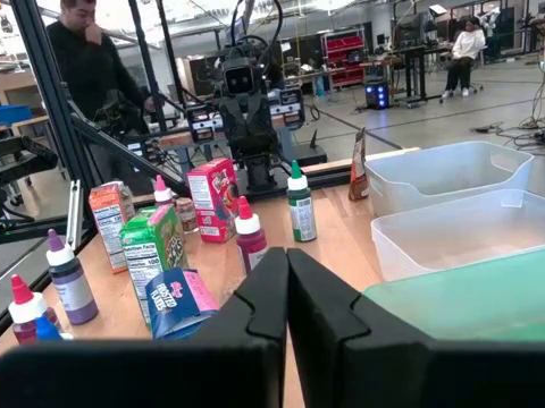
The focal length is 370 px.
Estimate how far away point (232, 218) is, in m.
0.61
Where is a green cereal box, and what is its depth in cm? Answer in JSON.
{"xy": [150, 236], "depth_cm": 37.1}
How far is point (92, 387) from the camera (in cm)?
3.5
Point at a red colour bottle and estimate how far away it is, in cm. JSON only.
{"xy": [30, 307], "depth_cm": 32.0}
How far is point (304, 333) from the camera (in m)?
0.08
